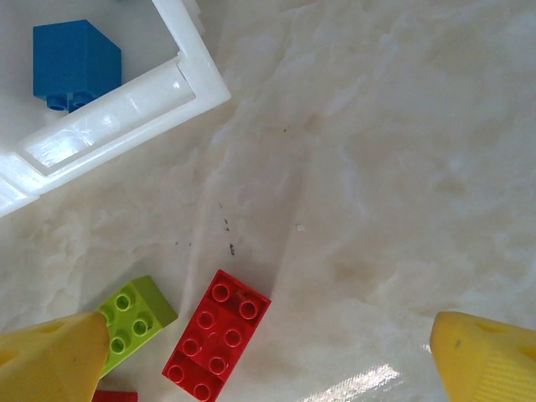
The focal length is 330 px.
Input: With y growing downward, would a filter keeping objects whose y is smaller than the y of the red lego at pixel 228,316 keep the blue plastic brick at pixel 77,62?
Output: yes
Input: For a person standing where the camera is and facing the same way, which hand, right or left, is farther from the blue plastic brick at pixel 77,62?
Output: right
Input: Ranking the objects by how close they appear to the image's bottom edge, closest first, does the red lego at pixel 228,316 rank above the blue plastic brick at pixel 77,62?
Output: yes
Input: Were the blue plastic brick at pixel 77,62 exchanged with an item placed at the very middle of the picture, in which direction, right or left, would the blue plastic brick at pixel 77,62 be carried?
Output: right
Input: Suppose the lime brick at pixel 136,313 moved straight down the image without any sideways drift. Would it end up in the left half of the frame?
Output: yes
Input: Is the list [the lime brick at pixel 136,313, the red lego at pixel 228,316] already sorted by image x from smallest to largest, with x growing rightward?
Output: yes
